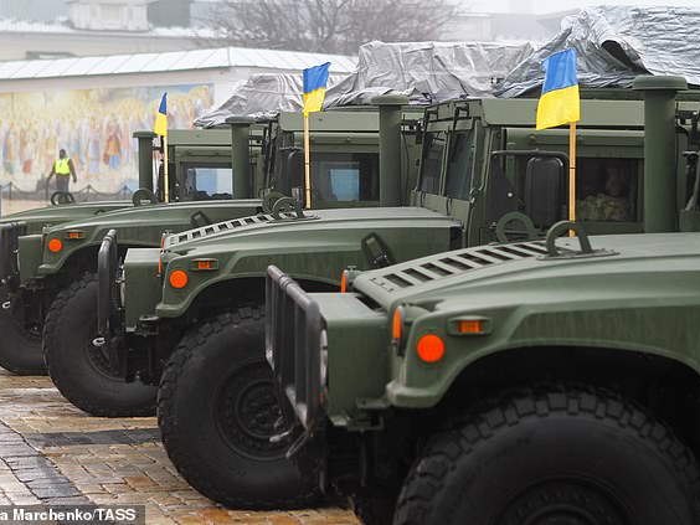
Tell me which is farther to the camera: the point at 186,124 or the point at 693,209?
the point at 186,124

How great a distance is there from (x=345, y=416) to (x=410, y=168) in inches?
180

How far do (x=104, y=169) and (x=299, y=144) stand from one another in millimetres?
28523

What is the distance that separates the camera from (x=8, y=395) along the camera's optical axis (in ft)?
34.7

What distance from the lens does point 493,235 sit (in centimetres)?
698

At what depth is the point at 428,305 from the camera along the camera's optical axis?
4419 millimetres

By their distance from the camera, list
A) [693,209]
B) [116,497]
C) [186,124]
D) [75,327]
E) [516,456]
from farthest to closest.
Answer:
[186,124], [75,327], [116,497], [693,209], [516,456]

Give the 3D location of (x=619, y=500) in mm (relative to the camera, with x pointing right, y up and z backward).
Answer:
(722, -638, -4159)

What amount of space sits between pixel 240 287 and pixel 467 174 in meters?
1.25

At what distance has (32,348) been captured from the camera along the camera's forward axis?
11.8 metres

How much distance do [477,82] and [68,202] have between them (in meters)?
3.87

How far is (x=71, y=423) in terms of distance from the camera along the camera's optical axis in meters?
9.26

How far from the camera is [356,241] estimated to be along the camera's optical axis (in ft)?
23.2

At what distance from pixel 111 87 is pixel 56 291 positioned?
93.1 feet

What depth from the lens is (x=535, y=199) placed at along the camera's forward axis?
6.27m

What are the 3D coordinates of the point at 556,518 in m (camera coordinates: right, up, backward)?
(0.55, -0.69, -4.17)

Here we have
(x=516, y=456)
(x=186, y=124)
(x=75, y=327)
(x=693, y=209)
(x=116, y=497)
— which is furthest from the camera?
(x=186, y=124)

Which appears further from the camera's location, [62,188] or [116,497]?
[62,188]

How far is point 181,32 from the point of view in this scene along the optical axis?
71.6 m

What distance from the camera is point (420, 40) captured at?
184ft

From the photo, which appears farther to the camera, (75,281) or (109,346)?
(75,281)

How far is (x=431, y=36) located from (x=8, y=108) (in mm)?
22334

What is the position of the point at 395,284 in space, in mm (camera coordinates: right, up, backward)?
(147, -72, -5032)
